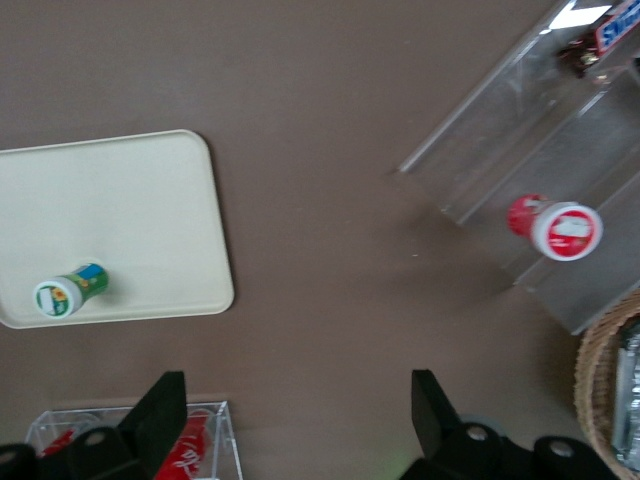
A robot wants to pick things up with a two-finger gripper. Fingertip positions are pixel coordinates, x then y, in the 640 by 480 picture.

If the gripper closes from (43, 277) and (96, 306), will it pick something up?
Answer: Yes

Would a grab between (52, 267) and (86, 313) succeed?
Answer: Yes

